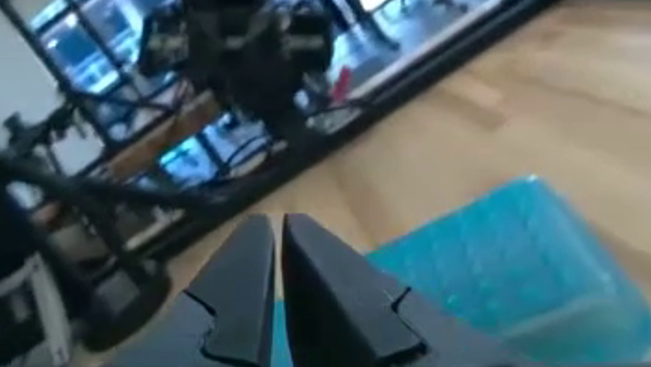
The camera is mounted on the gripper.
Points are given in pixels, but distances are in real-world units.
est. distance pixel (x=397, y=151) to pixel (x=114, y=228) - 344 mm
camera depth of pixel (x=114, y=228) - 703 mm
point-to-point distance pixel (x=58, y=188)–pixel (x=572, y=69) - 561 mm
pixel (x=4, y=67) vs pixel (x=344, y=195) nearer - pixel (x=344, y=195)
pixel (x=347, y=215) camera range - 596 mm
